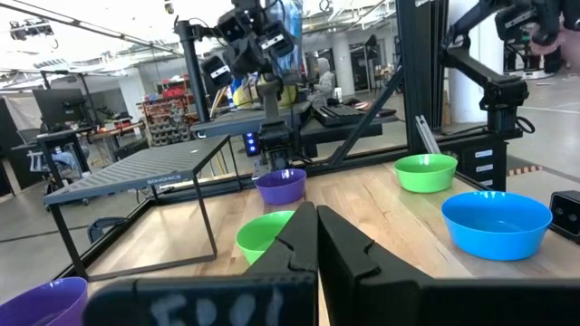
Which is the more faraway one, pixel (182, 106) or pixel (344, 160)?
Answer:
Pixel (182, 106).
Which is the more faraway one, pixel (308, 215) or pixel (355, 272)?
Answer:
Pixel (308, 215).
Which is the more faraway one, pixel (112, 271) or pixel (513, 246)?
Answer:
Pixel (112, 271).
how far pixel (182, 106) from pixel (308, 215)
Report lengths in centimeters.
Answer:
Roughly 453.4 centimeters.
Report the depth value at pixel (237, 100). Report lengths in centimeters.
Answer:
Roughly 131.9 centimeters.
